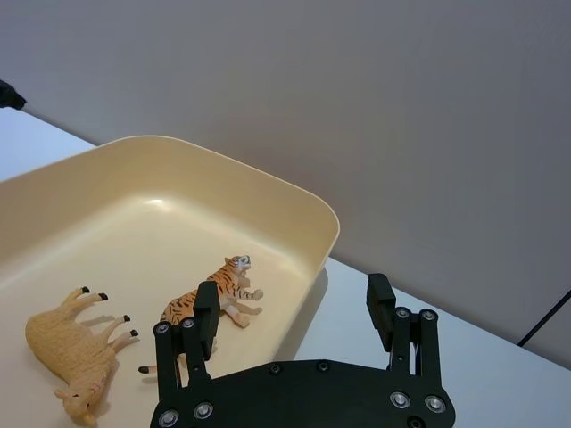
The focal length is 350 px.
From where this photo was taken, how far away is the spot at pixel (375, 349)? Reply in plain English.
12.1in or so.
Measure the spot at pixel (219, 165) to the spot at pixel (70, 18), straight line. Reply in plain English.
About 9.8in, straight-line.
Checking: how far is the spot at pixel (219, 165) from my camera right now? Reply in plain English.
That's 14.2in.
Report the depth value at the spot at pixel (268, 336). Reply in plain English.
The camera is 11.8in from the spot at pixel (268, 336).
